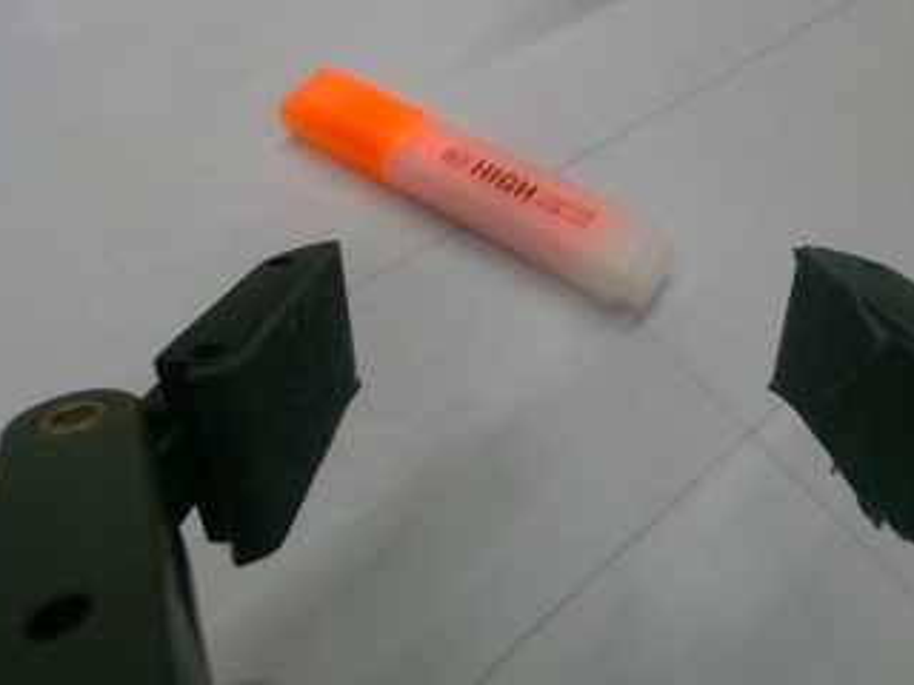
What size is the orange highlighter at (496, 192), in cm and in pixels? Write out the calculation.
Actual size ~ 12.1 cm
Opposite edges: (296, 87), (665, 281)
Size in pixels = sqrt((665 - 296)**2 + (281 - 87)**2) = 417 px
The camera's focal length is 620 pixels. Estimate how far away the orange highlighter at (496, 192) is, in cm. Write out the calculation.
Distance from the camera = focal length * actual size / size in pixels = 620 * 12.1 / 417 = 18.0 cm
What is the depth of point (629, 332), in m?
0.16
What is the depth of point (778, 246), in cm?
17.9
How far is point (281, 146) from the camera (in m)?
0.19
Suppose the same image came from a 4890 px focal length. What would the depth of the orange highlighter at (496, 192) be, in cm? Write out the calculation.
Distance from the camera = focal length * actual size / size in pixels = 4890 * 12.1 / 417 = 141.9 cm
